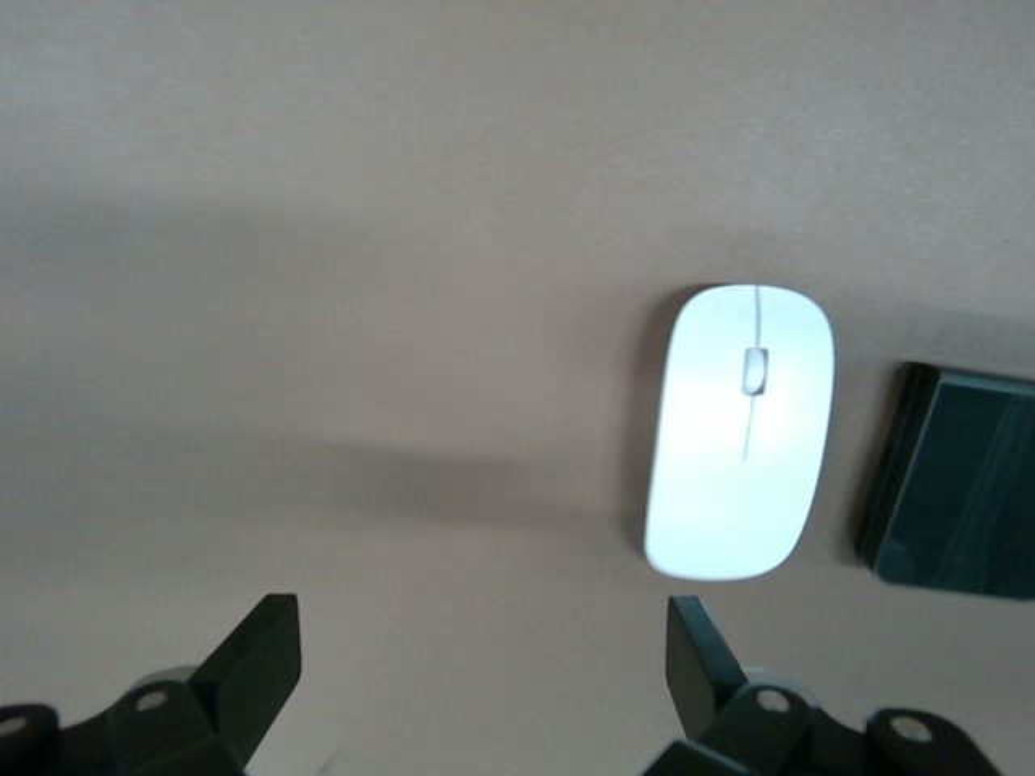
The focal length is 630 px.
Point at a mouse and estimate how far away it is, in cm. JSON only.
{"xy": [749, 362], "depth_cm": 20.1}
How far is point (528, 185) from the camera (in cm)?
20.8
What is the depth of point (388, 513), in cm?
24.1
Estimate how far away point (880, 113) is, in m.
0.20
